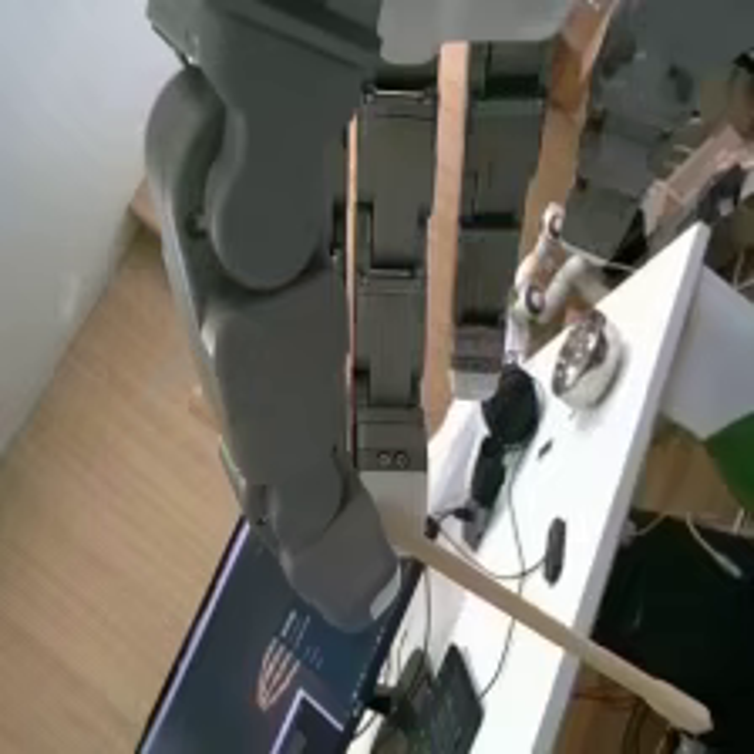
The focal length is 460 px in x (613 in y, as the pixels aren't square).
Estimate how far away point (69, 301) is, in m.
2.389
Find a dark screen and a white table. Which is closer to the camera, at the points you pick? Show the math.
Dark screen: pixel (237, 664), depth ~ 81.0 cm
White table: pixel (587, 479), depth ~ 57.8 cm
Compare the depths: 57.8 < 81.0
Closer: white table
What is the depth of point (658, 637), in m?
0.712
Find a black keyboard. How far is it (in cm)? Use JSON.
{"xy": [442, 708], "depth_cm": 65.1}
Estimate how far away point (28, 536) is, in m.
2.349
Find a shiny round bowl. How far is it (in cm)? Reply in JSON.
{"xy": [587, 358], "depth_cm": 63.4}
